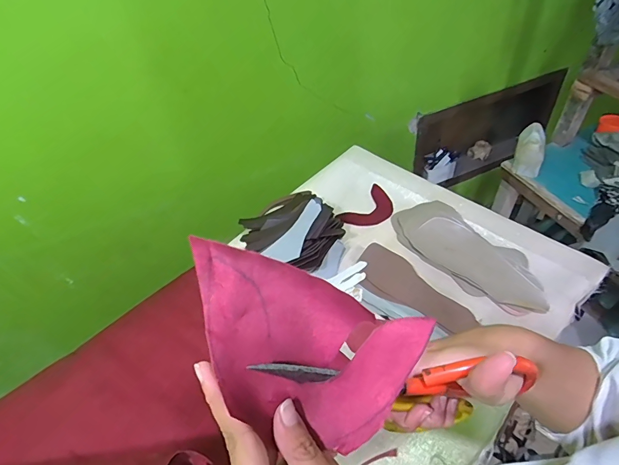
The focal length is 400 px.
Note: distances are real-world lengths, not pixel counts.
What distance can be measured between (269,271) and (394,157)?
1234 millimetres

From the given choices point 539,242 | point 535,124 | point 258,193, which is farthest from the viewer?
point 258,193

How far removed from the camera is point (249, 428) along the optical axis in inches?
7.77

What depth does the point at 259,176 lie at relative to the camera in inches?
51.85

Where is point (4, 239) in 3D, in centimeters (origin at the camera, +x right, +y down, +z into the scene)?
(-75.2, 1.7, 105.0)

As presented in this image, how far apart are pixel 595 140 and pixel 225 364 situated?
48.84 inches

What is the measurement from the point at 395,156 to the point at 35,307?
3.968 ft

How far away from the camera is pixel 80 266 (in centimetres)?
119.2

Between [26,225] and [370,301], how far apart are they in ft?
2.885

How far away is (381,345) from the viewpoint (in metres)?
0.227

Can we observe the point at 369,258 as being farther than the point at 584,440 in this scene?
Yes

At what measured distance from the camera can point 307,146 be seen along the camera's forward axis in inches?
50.38

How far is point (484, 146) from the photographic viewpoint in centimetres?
159.4

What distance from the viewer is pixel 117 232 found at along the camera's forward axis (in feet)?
3.896

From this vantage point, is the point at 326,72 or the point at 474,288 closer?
the point at 474,288

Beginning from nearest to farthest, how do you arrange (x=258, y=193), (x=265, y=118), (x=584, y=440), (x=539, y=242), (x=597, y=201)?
(x=584, y=440)
(x=539, y=242)
(x=597, y=201)
(x=265, y=118)
(x=258, y=193)

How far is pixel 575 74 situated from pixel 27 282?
155.7 centimetres

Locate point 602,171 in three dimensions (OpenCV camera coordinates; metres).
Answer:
(0.746, -0.155, 0.957)

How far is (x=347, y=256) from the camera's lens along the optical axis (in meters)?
0.801

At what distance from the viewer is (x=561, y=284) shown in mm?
676

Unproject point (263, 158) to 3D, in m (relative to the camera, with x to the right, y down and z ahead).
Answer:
(-0.143, -0.239, 1.292)

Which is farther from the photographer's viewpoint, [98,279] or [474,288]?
[98,279]
